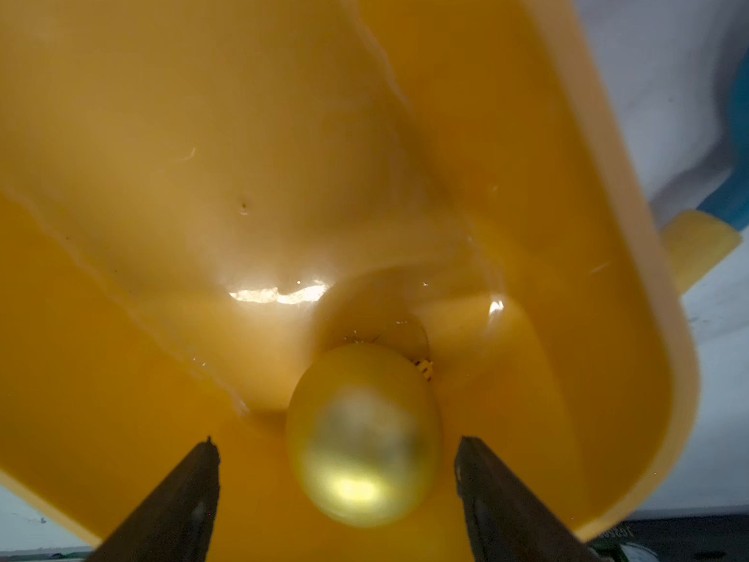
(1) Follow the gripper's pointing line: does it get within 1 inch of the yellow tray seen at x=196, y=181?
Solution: No.
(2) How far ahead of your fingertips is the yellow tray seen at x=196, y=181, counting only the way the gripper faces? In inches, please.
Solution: 2.3
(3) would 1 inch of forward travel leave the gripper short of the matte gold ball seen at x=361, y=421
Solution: No.
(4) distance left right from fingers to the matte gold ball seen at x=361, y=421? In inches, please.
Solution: 0.3 to the right
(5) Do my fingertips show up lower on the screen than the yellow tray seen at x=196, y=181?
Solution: Yes.
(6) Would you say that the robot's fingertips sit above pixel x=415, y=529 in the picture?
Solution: Yes.
